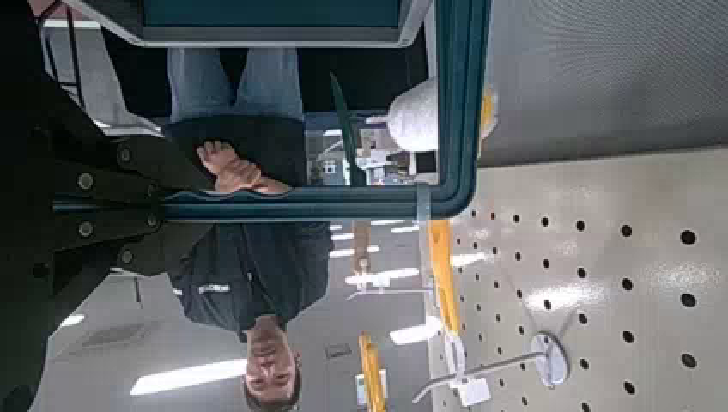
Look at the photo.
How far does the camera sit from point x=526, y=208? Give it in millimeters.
It's about 266 mm away.
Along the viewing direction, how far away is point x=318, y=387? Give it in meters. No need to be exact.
It's about 3.14 m away.
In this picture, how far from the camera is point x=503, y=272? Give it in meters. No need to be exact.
I'd say 0.30 m.
